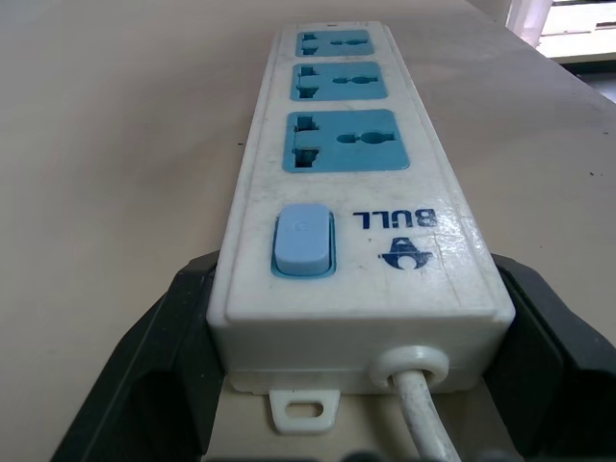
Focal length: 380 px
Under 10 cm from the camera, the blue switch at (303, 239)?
Yes.
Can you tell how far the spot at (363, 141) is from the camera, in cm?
11.0
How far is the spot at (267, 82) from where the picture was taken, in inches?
5.5
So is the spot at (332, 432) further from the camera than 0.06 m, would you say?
Yes.
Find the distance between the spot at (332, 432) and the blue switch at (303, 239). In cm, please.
4.2
